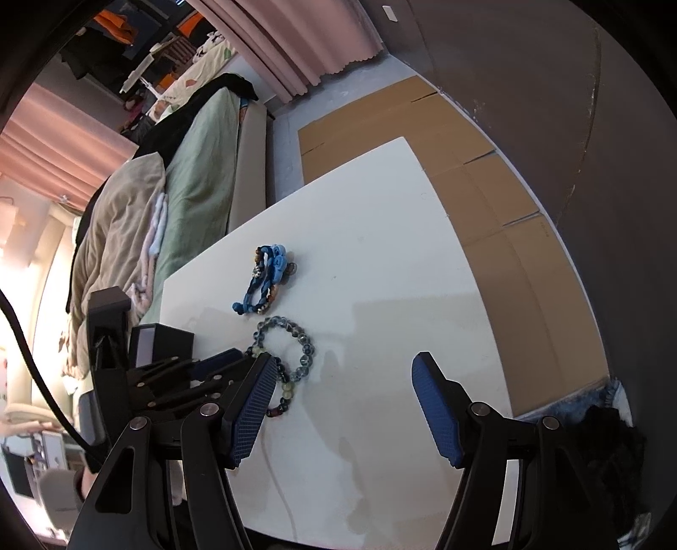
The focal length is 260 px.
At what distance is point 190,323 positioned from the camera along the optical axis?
1.032 feet

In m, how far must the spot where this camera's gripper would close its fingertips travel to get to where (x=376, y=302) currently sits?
0.077

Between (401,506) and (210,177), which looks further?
(210,177)

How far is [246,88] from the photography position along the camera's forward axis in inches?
37.31

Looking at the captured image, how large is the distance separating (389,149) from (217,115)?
2.949 feet

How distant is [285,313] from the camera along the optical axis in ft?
0.780

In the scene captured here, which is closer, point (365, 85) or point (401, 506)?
point (401, 506)

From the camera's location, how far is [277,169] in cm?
111.1

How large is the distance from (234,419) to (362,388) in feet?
0.408

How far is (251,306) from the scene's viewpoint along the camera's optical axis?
25.3 centimetres

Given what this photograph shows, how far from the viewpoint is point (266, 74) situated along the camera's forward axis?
1031 mm

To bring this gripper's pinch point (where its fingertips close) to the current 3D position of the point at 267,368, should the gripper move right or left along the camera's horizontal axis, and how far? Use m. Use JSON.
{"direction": "left", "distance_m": 0.033}

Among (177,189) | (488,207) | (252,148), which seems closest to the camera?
(177,189)

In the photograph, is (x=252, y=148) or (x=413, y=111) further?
(x=252, y=148)

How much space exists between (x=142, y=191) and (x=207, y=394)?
0.688 meters

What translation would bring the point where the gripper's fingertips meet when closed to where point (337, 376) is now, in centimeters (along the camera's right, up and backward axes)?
(-0.4, -3.0, -6.5)

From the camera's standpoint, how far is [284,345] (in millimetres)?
228

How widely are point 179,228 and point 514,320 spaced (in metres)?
0.786

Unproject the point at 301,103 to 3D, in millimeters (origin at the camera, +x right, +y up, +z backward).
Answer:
(-243, 1130, -1265)

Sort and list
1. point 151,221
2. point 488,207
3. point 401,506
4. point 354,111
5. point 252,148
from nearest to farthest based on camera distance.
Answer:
point 401,506 < point 151,221 < point 488,207 < point 252,148 < point 354,111

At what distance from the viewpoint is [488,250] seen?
0.576m

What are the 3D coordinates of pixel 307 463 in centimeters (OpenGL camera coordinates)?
(-2.8, -14.2, -18.1)

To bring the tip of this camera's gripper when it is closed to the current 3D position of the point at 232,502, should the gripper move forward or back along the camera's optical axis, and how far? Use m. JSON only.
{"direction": "back", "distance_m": 0.086}

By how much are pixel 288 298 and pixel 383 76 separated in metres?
1.403

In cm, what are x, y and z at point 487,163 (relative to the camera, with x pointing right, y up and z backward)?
(44.4, 39.1, -63.7)

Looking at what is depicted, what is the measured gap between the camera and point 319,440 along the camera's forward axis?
0.184 meters

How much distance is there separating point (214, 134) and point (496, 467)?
3.286 ft
